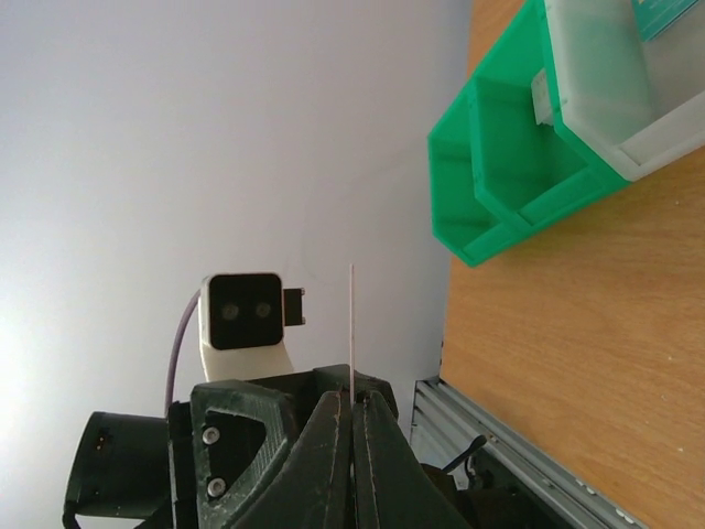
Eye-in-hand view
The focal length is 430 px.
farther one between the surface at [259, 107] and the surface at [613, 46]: The surface at [259, 107]
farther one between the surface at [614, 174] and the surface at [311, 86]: The surface at [311, 86]
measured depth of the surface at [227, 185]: 64.9 cm
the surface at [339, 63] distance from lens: 67.6 cm
